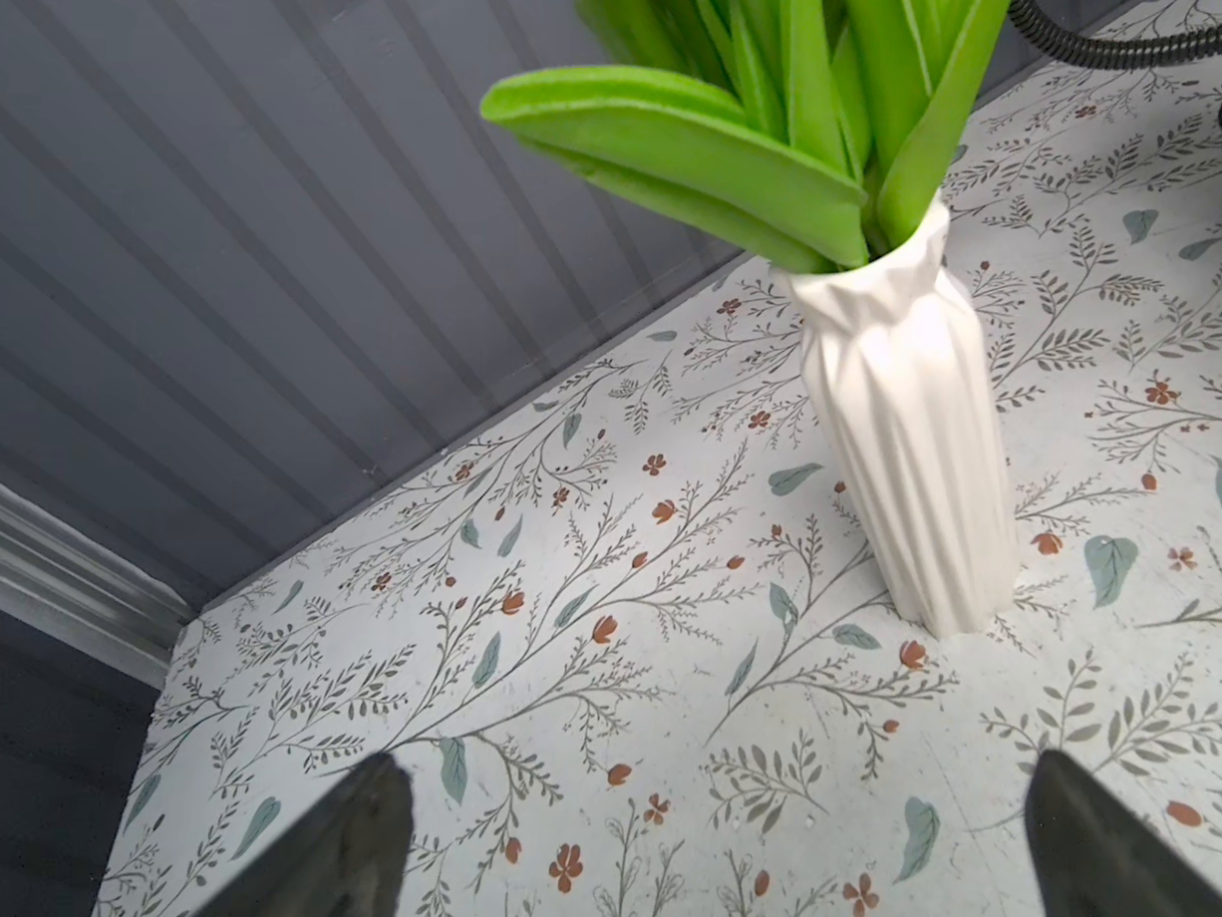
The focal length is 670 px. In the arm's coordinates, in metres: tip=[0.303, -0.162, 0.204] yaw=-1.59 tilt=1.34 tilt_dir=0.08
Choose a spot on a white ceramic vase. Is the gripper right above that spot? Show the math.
White ceramic vase: pixel (893, 327)
Spot straight below the gripper: below the image
Error right in the image ≈ 0.045 m
Error up in the image ≈ 0.121 m
Image right, in the arm's axes = (cos(yaw), sin(yaw)) = (cos(-1.59), sin(-1.59)) = (-0.019, -1.000)
Image up, in the arm's axes = (-sin(yaw), cos(yaw)) = (1.000, -0.019)
Move = error right × image right + error up × image up = 0.045 × (-0.019, -1.000) + 0.121 × (1.000, -0.019) = (0.120, -0.047) m
New position = tip + move = (0.303, -0.162) + (0.120, -0.047) = (0.423, -0.209) m
Length of the move = √(0.120² + (-0.047)²) = 0.129 m
Lined up (within 0.02 m)? 0.129 ≥ 0.02, so no
